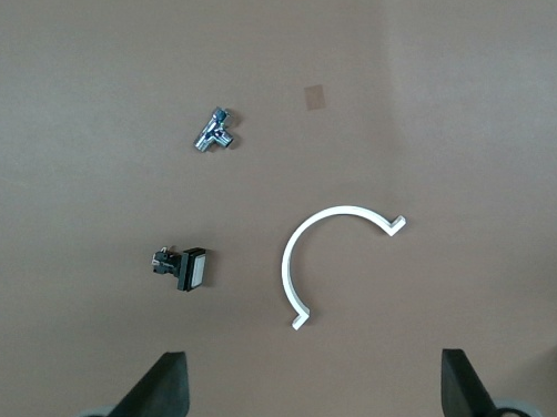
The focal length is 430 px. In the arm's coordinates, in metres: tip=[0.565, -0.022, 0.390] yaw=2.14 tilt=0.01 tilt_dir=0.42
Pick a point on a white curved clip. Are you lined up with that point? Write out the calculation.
White curved clip: pixel (336, 211)
Where the gripper would land: (337, 215)
Offset right in the image ≈ 0.000 m
Offset up in the image ≈ 0.007 m
Image right, in the arm's axes = (cos(yaw), sin(yaw)) = (cos(2.14), sin(2.14)) = (-0.539, 0.842)
Image up, in the arm's axes = (-sin(yaw), cos(yaw)) = (-0.842, -0.539)
Move = offset right * image right + offset up * image up = 0.000 * (-0.539, 0.842) + 0.007 * (-0.842, -0.539) = (-0.006, -0.004) m
Goal = tip + move = (0.565, -0.022) + (-0.006, -0.004) = (0.559, -0.026) m
Distance to move = sqrt((-0.006)^2 + (-0.004)^2) = 0.007 m
Lined up (within 0.02 m)? 0.007 < 0.02, so yes
